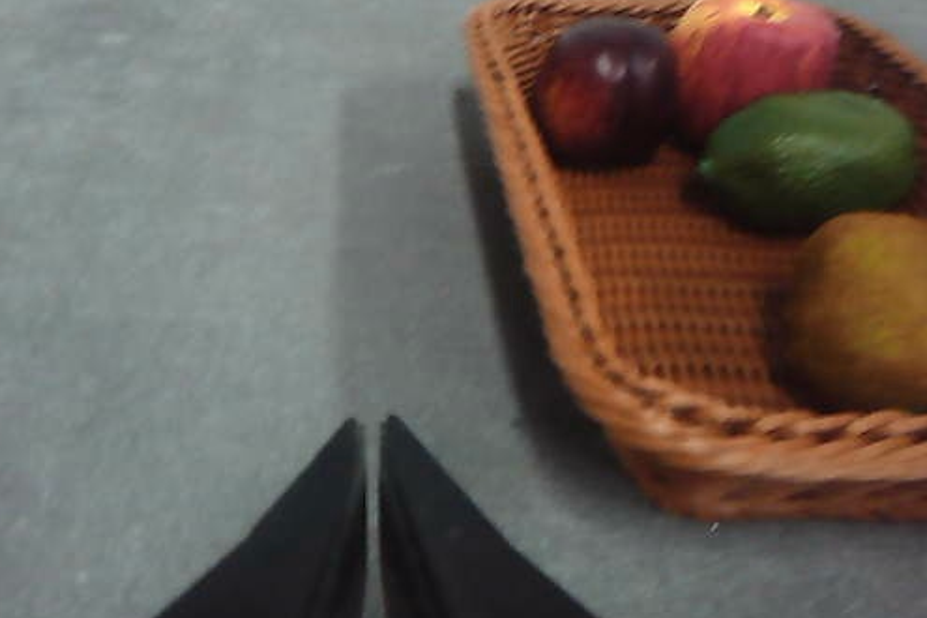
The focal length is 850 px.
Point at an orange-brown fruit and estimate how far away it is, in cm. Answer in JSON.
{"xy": [881, 309], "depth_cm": 24.2}
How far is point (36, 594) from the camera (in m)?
0.215
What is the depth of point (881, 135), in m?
0.318
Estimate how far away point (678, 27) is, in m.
0.384
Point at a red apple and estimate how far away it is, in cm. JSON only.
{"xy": [750, 58], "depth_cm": 35.5}
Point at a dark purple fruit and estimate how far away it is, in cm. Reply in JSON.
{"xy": [607, 88], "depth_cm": 35.4}
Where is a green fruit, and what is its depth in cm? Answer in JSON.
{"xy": [808, 158], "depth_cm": 31.7}
